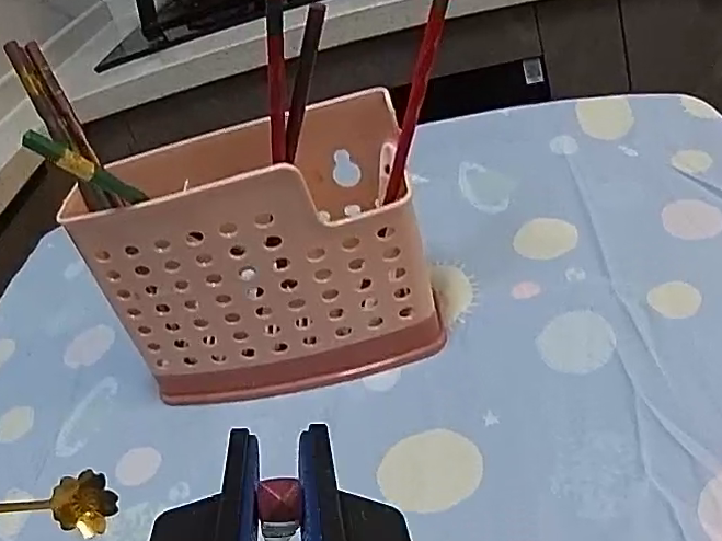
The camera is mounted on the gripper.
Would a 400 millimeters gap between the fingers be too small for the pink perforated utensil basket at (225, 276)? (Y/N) N
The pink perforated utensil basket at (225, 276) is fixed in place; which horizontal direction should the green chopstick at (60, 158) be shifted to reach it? right
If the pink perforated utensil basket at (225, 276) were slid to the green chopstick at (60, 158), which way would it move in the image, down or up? up
